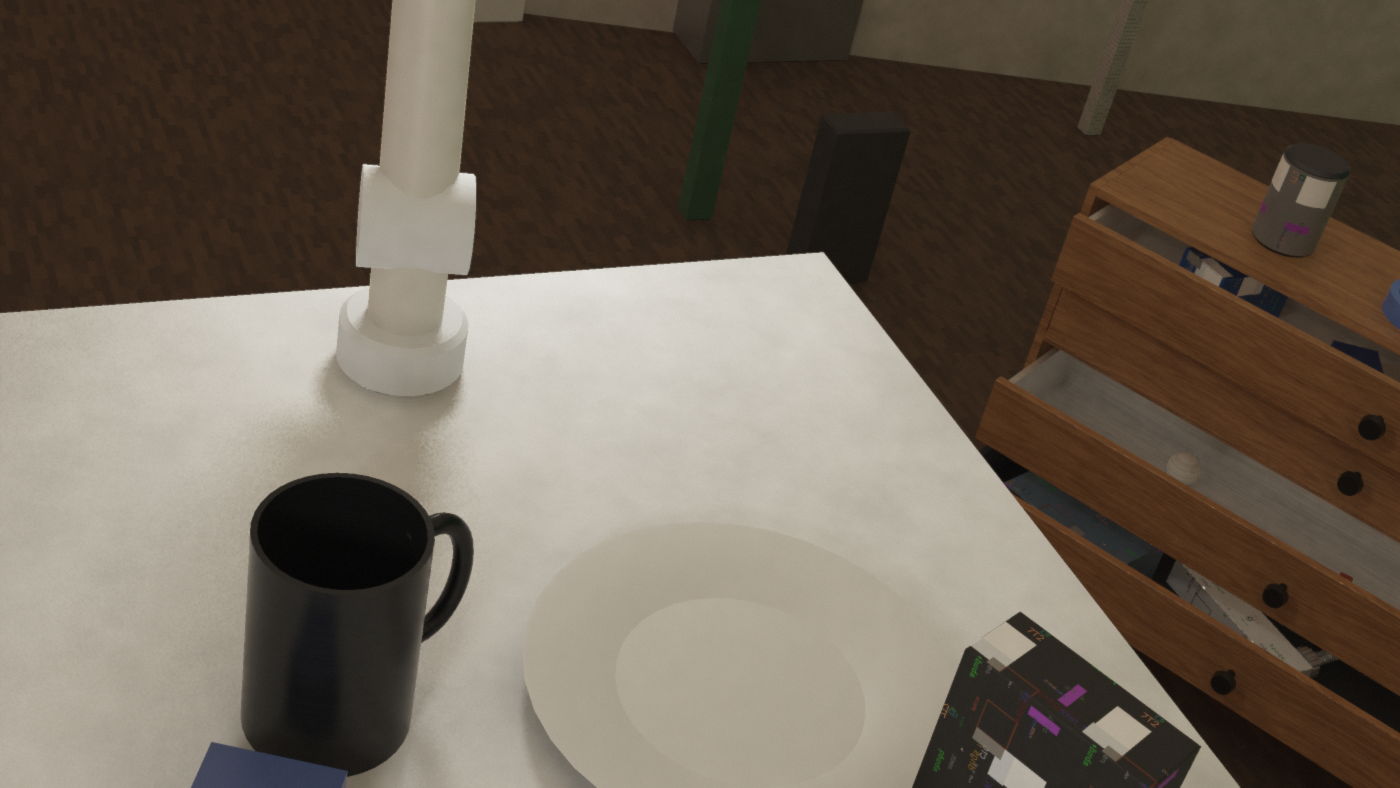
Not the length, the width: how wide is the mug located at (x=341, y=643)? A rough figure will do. Width-wise, the mug located at (x=341, y=643) comes in at 8 centimetres.
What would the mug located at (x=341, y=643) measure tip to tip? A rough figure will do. In the real world, the longest dimension of the mug located at (x=341, y=643) is about 13 centimetres.
